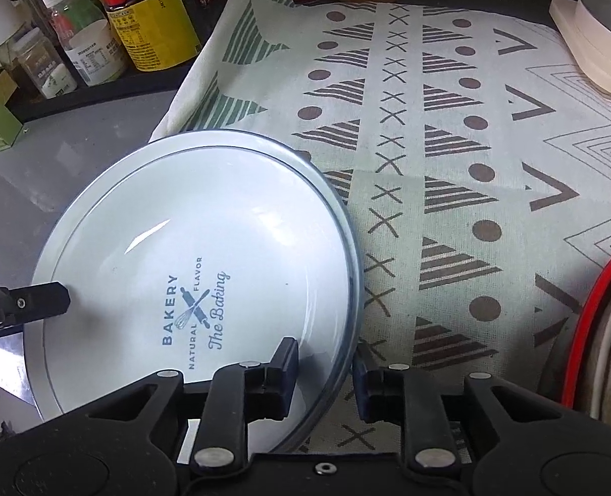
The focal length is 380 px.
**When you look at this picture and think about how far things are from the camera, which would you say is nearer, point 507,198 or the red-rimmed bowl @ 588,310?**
the red-rimmed bowl @ 588,310

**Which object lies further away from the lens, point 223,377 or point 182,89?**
point 182,89

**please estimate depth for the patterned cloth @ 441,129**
24.0 cm

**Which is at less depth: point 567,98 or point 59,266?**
point 59,266

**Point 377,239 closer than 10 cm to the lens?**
no

